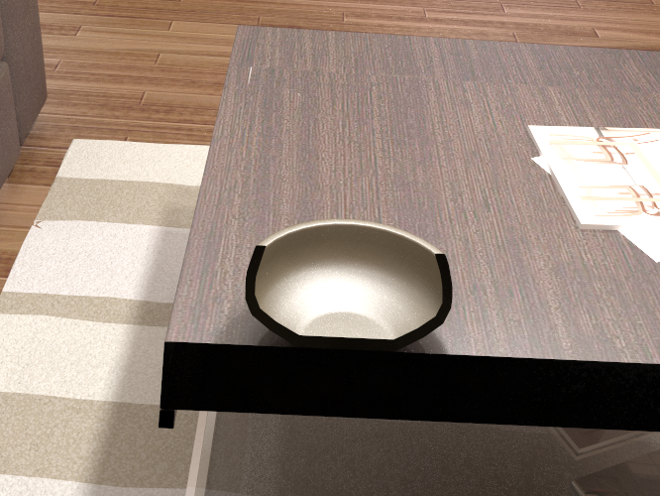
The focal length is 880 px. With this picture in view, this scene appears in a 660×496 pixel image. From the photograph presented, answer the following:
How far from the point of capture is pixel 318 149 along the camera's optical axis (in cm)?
118

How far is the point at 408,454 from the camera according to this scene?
3.79 ft

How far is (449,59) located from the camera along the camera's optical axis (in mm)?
1442

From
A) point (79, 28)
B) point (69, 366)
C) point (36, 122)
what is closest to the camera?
point (69, 366)

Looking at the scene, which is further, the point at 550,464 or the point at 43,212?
the point at 43,212

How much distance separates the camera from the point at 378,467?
1132 millimetres

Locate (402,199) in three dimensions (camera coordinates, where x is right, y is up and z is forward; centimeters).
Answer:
(9, 6, 110)

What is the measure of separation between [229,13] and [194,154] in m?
0.94

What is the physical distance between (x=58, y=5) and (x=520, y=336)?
2.46 metres

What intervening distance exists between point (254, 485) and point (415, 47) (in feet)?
2.53

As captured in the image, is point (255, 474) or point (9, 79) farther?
point (9, 79)

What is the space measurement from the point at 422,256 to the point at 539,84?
1.99 ft

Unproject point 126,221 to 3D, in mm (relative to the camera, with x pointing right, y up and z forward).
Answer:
(-456, 58, 1940)

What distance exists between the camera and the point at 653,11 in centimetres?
323

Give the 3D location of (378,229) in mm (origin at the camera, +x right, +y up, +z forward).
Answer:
(49, 19, 907)

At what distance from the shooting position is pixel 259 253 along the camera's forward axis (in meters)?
0.88

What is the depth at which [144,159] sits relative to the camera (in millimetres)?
2155

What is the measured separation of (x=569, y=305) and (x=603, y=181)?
262 mm

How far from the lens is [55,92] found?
241 centimetres

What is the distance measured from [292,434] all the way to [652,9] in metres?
2.66

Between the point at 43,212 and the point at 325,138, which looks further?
the point at 43,212

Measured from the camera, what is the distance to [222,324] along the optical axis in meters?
0.89

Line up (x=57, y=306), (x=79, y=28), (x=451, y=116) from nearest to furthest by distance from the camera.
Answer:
(x=451, y=116), (x=57, y=306), (x=79, y=28)
